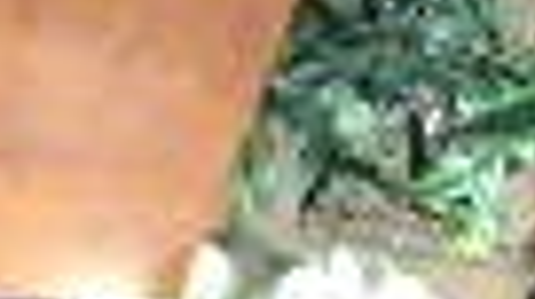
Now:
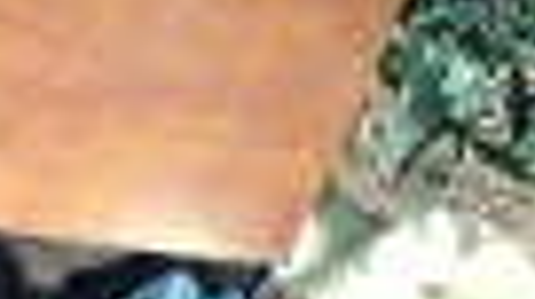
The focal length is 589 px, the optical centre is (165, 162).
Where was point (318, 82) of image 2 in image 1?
[189, 136]
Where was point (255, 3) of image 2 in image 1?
[129, 63]
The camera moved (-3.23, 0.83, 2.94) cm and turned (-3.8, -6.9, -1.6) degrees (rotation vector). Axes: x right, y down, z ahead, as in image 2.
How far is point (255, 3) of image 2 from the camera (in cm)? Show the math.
In image 1: (129, 63)
Lens distortion: small
Corrected for the turn = (129, 63) rotated by (3.8, 6.9, 1.6) degrees = (203, 22)
Parallax in x = 203 - 255 = -52 px
Pixels from centre = 203 - 165 = 38 px
Depth = (focal length * move right - pixels from centre * move ahead) / parallax = (589 * (-3.23) - 38 * 2.94) / (-52) = (-1902.47 - 111.72) / (-52) = -2014.19 / (-52) = 38.7 cm
